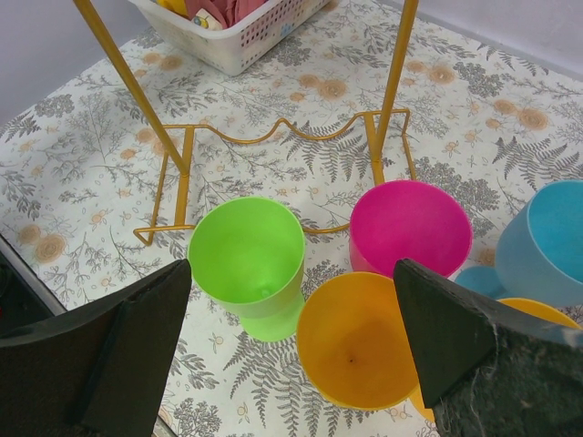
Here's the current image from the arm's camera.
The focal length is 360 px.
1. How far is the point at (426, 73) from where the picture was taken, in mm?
Its depth is about 557 mm.
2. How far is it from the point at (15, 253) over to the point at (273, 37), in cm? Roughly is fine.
Just about 48 cm.
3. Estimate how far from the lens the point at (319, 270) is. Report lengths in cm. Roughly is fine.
41 cm from the camera.
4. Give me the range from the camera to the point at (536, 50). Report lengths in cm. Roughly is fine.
The point at (536, 50) sits about 57 cm away.
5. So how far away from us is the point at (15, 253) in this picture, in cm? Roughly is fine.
45 cm.
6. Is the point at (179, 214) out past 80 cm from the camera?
no
